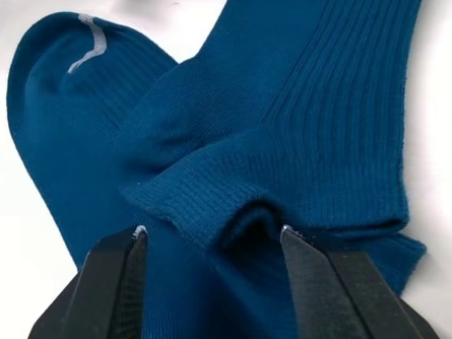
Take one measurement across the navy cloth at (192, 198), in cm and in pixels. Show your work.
Physical size ≈ 12.9 cm
Edge pixels: (44, 198), (405, 198)
Apparent size = 405 - 44 = 361 px
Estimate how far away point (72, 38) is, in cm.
19.4
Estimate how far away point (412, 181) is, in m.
0.113
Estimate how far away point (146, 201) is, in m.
0.122
